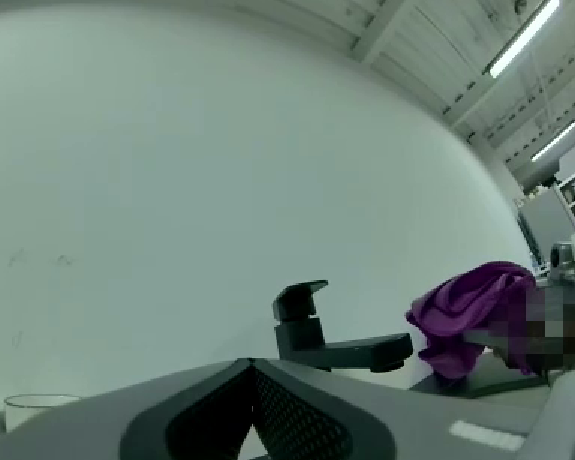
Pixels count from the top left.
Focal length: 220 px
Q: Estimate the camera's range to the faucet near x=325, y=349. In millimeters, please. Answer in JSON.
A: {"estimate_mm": 178}
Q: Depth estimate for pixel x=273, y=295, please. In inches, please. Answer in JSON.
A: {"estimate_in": 12.1}
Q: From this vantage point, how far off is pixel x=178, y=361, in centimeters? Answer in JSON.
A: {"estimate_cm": 20.8}
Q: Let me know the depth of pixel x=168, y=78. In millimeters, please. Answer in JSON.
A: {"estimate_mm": 462}
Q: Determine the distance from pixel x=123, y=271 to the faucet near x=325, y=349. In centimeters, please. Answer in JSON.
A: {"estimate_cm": 24.3}
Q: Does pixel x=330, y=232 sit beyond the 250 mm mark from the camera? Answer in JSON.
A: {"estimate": true}
